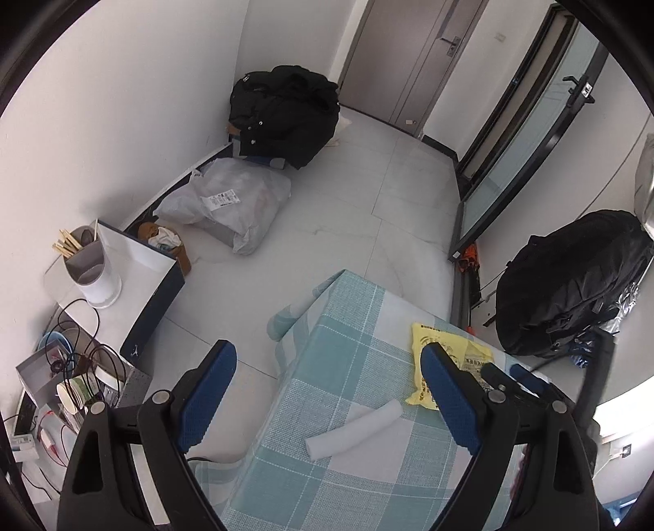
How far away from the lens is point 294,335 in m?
0.411

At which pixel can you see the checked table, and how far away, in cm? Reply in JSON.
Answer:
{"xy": [351, 360], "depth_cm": 24.2}

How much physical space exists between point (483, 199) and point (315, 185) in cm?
79.9

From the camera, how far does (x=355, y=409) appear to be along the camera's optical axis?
0.707 ft

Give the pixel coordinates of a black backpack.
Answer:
[572, 281]

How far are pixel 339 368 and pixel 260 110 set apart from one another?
2.661 feet

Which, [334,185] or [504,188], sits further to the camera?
[334,185]

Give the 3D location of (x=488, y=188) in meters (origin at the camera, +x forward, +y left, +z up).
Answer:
(0.989, -0.788, 0.440)

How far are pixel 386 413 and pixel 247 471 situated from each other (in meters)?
0.137

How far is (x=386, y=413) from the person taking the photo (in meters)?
0.208

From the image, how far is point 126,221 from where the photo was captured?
0.611 metres

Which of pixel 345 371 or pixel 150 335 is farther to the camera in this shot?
pixel 150 335

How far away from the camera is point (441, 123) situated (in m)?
1.720

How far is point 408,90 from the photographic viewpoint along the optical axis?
1601mm

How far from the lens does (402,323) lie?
0.281m

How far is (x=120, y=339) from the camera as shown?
417 millimetres

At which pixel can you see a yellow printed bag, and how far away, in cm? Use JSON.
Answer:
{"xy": [451, 342], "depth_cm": 26.4}

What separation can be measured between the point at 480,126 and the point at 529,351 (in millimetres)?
1930

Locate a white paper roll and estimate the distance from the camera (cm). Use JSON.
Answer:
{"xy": [353, 428], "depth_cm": 19.5}

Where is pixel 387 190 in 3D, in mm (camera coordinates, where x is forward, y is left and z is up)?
(1219, -312, 452)

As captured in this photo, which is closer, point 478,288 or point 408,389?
point 408,389

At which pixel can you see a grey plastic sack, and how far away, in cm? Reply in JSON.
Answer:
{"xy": [229, 200], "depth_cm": 71.1}
